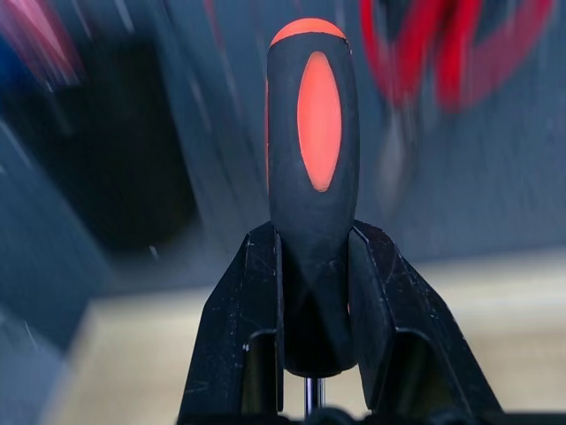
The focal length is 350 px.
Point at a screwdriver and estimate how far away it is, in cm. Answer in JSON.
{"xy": [311, 106], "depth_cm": 8.3}
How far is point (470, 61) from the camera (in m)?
0.227
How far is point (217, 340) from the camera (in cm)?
6.1
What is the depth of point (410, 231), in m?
0.319
